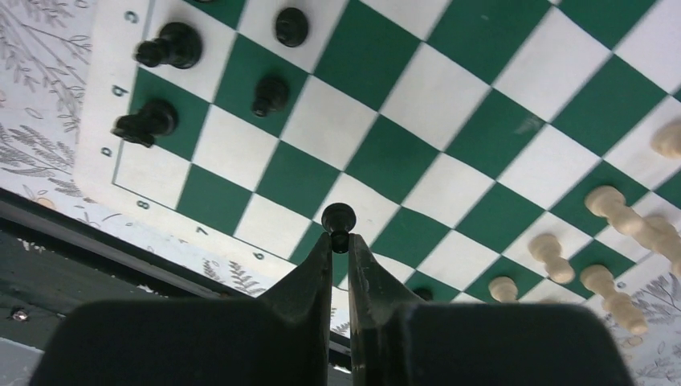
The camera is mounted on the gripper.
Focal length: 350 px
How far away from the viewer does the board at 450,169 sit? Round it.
It's roughly 7 inches from the lens.
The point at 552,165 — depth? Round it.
Approximately 7 inches.
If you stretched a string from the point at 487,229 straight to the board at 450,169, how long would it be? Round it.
Looks like 2 inches.
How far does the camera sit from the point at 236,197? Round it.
Roughly 8 inches from the viewpoint.
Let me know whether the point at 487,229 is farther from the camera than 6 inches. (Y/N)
Y.
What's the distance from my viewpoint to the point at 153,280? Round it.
Maybe 10 inches.
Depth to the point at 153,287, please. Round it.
It's roughly 10 inches from the lens.
